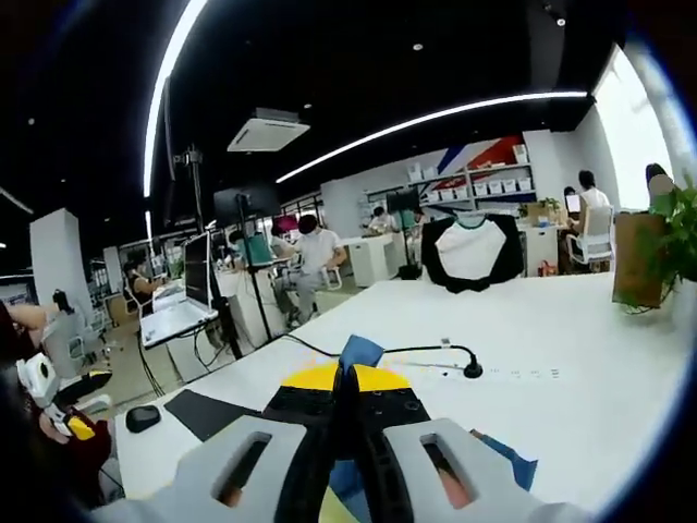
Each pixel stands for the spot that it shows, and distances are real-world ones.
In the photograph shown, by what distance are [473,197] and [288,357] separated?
15.565 feet

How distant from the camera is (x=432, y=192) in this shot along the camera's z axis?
4.758 metres

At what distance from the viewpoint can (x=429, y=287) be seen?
884 mm

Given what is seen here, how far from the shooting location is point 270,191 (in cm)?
208.6

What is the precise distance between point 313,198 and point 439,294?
21.078 feet

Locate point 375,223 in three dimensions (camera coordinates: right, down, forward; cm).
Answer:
(58.4, -74.1, 457.6)

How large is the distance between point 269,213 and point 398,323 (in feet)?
5.710

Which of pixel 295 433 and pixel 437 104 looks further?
pixel 437 104

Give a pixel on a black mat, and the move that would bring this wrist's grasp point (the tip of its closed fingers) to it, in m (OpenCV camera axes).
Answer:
(212, 412), offset (-0.273, 0.244, 0.193)

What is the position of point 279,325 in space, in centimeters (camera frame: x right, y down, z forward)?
(-68.1, 65.9, 220.9)

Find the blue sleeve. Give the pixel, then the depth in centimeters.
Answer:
[357, 350], 13.3 centimeters

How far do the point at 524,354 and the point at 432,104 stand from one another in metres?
3.790

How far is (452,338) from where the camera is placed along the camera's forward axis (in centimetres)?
48.1

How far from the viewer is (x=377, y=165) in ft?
18.701

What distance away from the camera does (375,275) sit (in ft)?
11.541

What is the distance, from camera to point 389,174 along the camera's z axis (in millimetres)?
5398

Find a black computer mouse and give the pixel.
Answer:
(143, 418)

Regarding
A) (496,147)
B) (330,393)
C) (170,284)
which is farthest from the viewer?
(496,147)

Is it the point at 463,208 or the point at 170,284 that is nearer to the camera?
the point at 170,284

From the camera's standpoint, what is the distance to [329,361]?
1.627 ft
